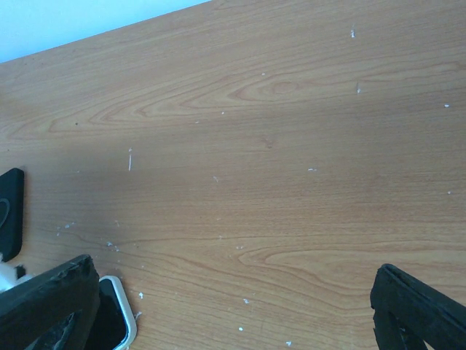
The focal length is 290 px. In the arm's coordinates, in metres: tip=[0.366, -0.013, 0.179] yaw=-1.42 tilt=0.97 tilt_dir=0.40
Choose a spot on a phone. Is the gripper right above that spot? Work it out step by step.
Phone: pixel (113, 331)
Going straight down, the gripper lands at: (308, 294)
Gap right in the image ≈ -0.191 m
Gap up in the image ≈ -0.032 m
Image right, in the arm's axes = (cos(yaw), sin(yaw)) = (cos(-1.42), sin(-1.42)) = (0.150, -0.989)
Image up, in the arm's axes = (-sin(yaw), cos(yaw)) = (0.989, 0.150)
Move = gap right × image right + gap up × image up = -0.191 × (0.150, -0.989) + (-0.032) × (0.989, 0.150) = (-0.060, 0.184) m
Target = tip + move = (0.366, -0.013) + (-0.060, 0.184) = (0.306, 0.171) m
Length of the move = √((-0.060)² + 0.184²) = 0.194 m
Lined up (within 0.02 m)? 0.194 ≥ 0.02, so no
